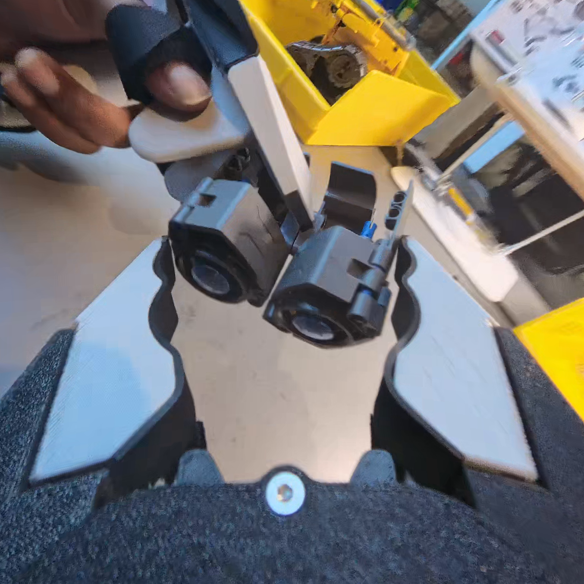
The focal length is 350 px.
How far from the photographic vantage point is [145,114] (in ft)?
0.431

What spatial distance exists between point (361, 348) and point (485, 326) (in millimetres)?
177

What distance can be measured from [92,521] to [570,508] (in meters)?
0.071

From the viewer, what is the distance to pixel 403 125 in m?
0.468

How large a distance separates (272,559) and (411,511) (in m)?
0.020

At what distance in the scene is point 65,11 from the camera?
0.129m

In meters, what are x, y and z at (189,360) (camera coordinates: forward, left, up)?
(0.184, 0.054, -0.034)

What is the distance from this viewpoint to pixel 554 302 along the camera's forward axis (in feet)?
9.386

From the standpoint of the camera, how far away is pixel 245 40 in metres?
0.118

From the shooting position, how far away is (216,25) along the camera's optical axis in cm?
12.0

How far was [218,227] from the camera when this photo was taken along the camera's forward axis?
10.4 centimetres

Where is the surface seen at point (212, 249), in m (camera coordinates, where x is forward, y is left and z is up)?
(0.113, 0.027, 0.015)

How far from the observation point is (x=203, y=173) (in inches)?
6.58

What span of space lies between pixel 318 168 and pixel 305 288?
28.7cm

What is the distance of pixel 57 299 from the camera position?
0.162m

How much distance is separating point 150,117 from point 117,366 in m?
0.102

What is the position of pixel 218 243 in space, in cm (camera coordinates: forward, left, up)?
(11.1, 2.4, 1.6)
